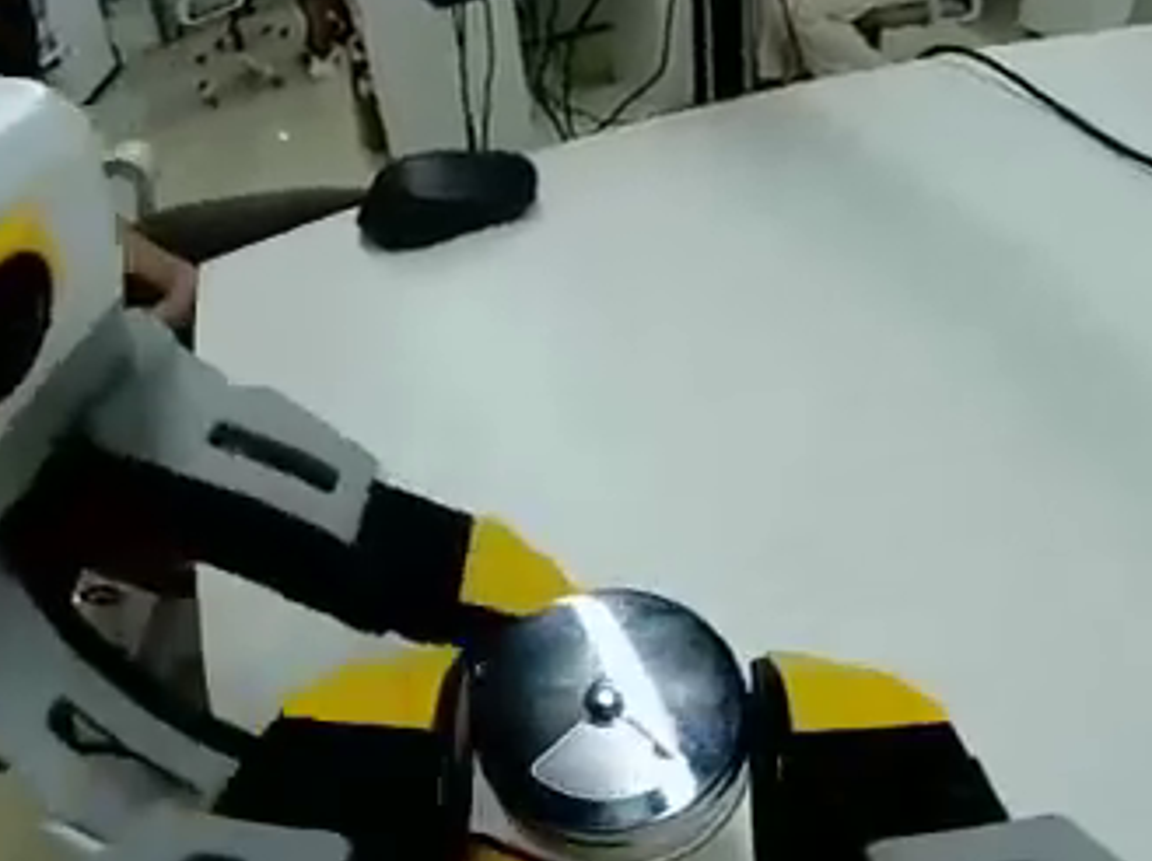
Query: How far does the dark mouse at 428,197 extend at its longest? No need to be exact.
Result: The true length of the dark mouse at 428,197, not its pixel size, is 0.10 m.
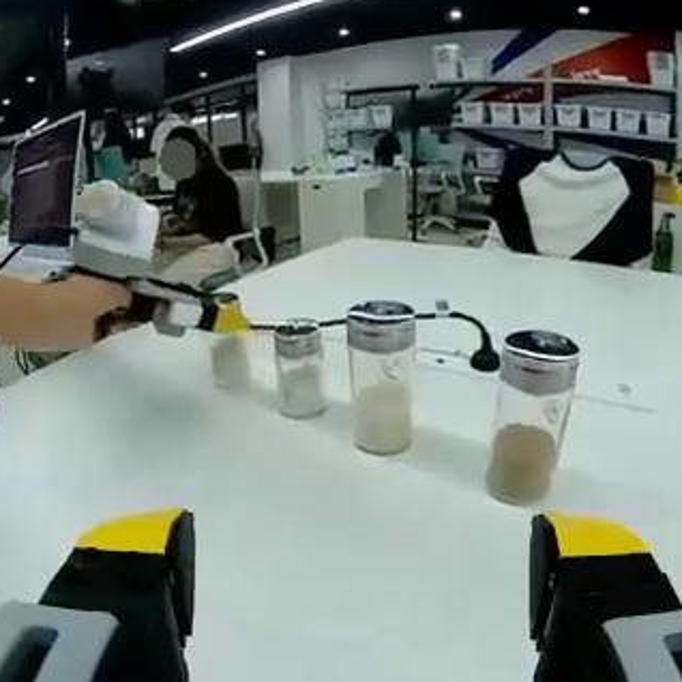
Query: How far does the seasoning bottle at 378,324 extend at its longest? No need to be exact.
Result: The true length of the seasoning bottle at 378,324, not its pixel size, is 0.13 m.
